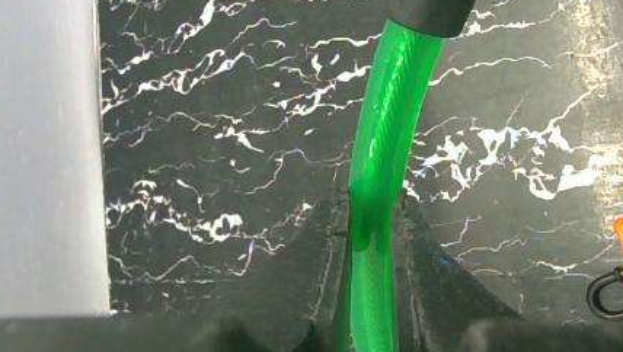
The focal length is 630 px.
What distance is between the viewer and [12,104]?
2.276ft

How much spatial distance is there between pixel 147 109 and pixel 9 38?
0.537 ft

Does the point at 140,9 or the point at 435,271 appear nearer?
the point at 435,271

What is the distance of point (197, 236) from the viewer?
65.6 centimetres

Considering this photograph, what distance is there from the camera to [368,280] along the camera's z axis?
0.146 m

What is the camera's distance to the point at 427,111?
0.504 m

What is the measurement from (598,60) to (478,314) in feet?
1.324

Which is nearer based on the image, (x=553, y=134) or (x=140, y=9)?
(x=553, y=134)

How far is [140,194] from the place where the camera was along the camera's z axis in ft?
2.320

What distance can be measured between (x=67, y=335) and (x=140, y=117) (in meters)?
0.699

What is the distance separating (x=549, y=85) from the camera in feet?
1.459

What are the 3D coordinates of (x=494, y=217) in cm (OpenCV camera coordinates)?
(13.9, 3.1, 47.0)

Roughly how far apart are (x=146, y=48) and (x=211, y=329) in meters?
0.709

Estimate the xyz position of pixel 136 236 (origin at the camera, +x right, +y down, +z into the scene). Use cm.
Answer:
(-18.7, 6.4, 71.0)

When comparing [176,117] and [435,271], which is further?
[176,117]

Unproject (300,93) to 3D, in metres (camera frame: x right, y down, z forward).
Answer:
(-0.009, -0.076, 0.580)

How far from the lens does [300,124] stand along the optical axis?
1.901 feet

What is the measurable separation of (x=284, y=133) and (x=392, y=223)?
18.46 inches

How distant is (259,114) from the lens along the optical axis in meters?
0.608

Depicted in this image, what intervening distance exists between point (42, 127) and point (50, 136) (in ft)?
0.042

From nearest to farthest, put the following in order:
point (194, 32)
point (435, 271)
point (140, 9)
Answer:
point (435, 271), point (194, 32), point (140, 9)

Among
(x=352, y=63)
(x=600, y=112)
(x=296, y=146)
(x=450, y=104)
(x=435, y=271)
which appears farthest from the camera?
(x=296, y=146)

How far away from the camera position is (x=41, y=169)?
715mm
